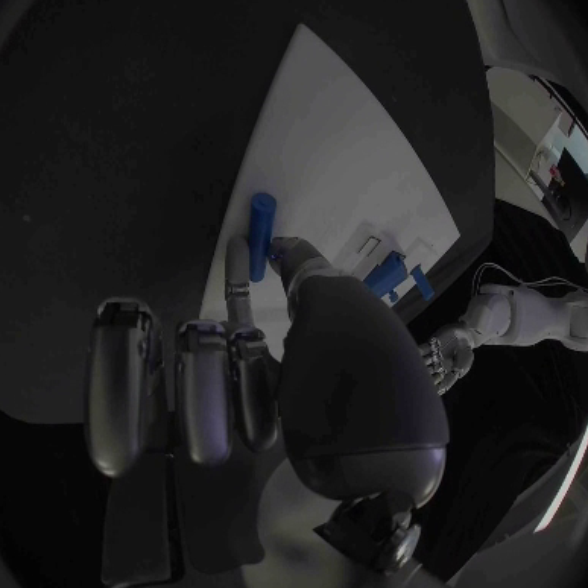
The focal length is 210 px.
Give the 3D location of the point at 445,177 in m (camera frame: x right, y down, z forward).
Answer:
(0.164, -0.100, 0.173)

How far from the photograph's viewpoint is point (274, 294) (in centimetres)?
18.6

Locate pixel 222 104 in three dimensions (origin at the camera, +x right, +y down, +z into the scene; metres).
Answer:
(-0.030, -0.068, 0.072)

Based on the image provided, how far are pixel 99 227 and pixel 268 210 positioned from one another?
0.315 feet

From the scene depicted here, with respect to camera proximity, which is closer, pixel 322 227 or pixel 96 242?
pixel 96 242

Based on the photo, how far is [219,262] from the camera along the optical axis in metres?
0.13

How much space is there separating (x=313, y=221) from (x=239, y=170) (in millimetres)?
63

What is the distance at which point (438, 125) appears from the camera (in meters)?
0.12

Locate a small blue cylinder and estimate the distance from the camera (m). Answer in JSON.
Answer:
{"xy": [263, 219], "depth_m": 0.108}

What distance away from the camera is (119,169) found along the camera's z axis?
0.07 m

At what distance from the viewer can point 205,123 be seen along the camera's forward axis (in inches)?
2.95

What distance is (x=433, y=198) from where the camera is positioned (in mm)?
189

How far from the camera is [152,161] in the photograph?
74 mm

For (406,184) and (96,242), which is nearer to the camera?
(96,242)

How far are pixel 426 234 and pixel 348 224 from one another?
153 mm

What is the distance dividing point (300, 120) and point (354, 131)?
37 mm

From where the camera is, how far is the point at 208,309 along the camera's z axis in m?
0.16

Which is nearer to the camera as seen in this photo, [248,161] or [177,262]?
[248,161]
